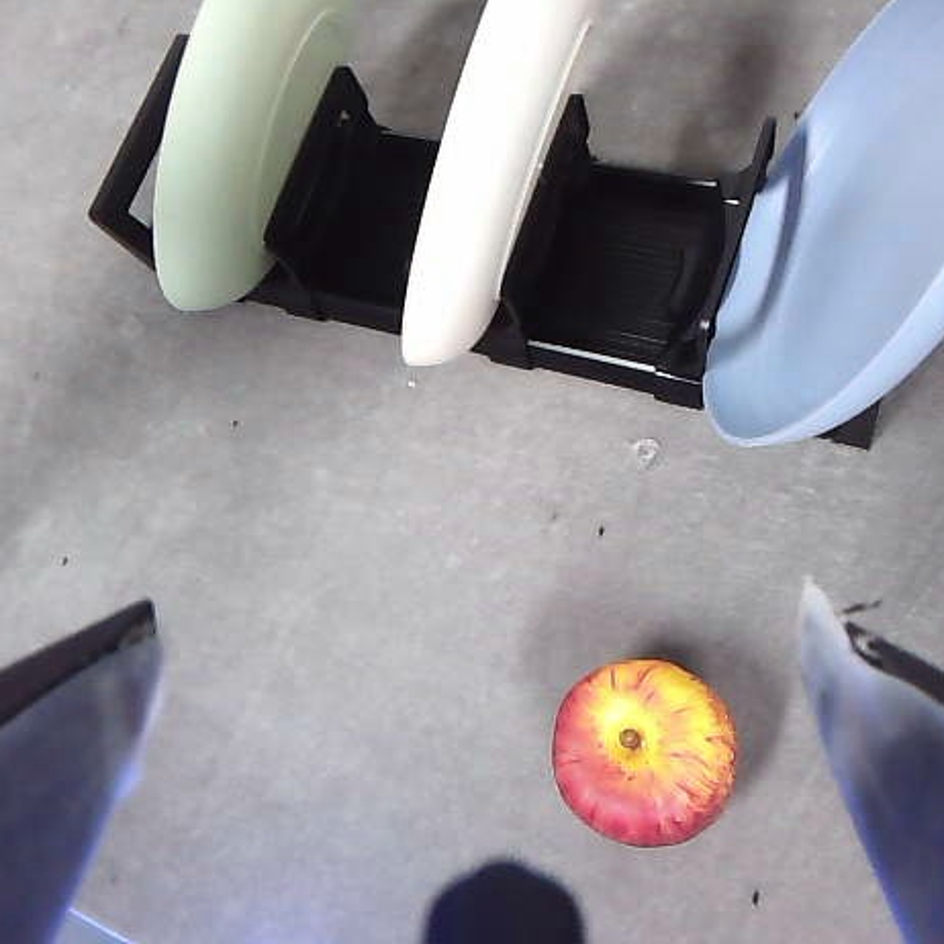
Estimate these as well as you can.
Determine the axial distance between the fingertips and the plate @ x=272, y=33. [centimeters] 30.2
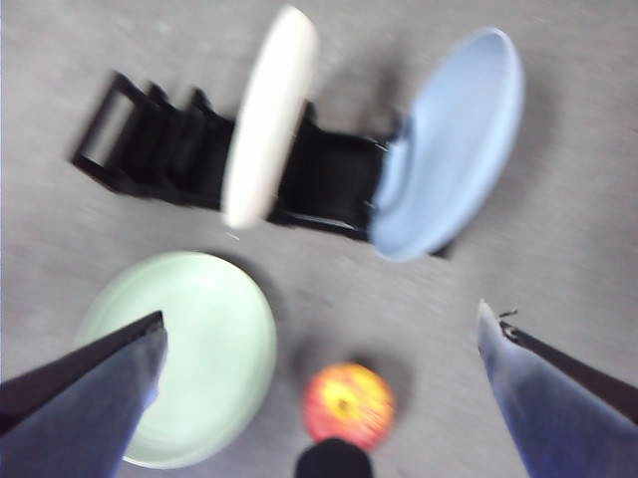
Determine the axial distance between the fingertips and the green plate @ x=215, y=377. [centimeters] 23.8
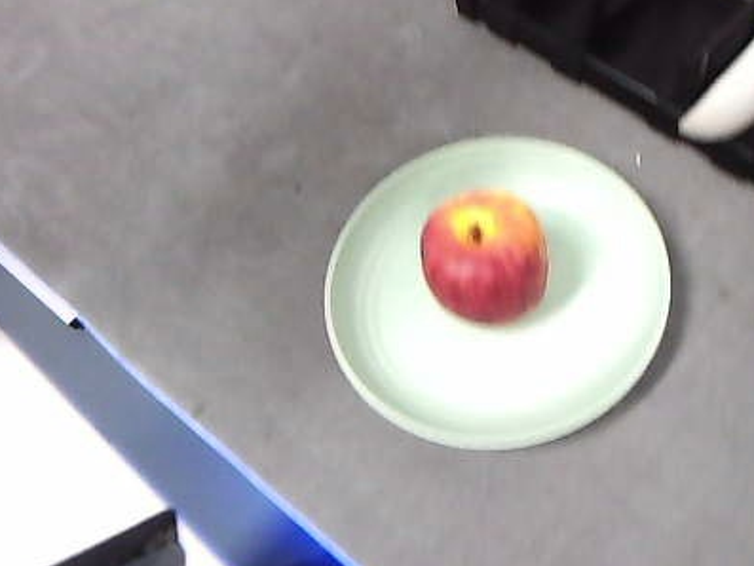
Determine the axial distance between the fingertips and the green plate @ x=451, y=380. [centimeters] 33.9
